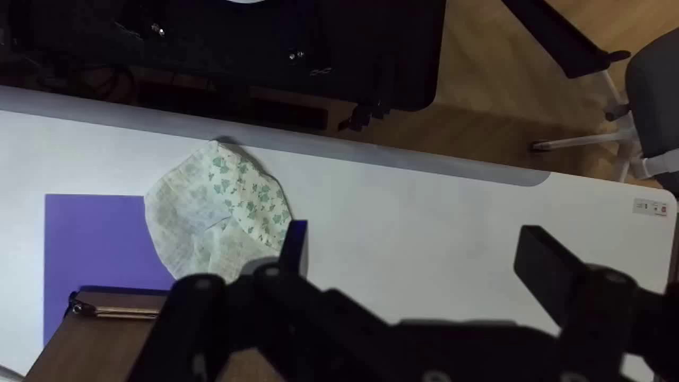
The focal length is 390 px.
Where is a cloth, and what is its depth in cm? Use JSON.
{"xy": [212, 212], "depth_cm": 58.4}
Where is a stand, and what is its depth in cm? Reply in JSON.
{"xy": [101, 340], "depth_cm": 49.3}
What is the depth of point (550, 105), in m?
1.511
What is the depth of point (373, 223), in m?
0.656
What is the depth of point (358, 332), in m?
0.084
